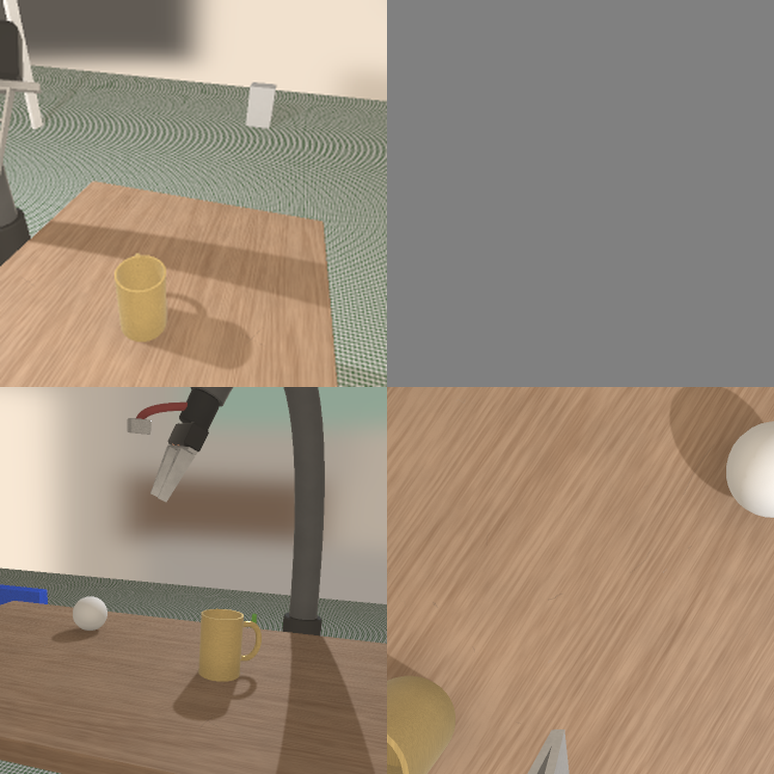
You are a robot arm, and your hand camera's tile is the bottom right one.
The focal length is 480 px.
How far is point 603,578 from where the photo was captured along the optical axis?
38.5 cm

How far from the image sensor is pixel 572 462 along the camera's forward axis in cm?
38.1

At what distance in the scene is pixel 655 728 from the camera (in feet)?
1.277

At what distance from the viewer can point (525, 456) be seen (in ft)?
1.250

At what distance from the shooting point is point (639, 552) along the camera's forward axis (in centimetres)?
38.4

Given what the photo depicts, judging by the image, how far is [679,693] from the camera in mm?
388

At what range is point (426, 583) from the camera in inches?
15.15

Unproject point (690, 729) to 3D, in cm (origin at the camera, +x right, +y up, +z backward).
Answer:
(9.0, -12.2, -38.9)

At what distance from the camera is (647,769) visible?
391mm

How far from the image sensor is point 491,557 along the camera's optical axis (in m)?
0.384
